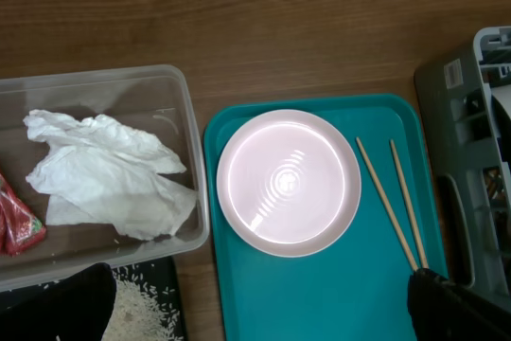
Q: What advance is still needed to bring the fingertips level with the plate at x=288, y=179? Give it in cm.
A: Approximately 28.8 cm
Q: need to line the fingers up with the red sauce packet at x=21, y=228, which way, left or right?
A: Left
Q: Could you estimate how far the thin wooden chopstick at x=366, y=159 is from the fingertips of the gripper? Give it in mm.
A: Approximately 370 mm
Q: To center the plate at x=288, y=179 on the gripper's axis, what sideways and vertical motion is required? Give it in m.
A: Right by 0.033 m, down by 0.116 m
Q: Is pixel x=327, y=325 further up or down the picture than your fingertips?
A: Down
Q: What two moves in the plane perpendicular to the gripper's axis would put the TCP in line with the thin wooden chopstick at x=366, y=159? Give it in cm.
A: Right by 14.6 cm, down by 10.3 cm
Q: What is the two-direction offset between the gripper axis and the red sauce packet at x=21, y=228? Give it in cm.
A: Left by 26.4 cm, down by 13.1 cm
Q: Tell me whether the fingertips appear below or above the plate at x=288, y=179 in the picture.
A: Below
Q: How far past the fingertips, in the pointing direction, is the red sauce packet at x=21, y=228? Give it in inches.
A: Approximately 7.9 in
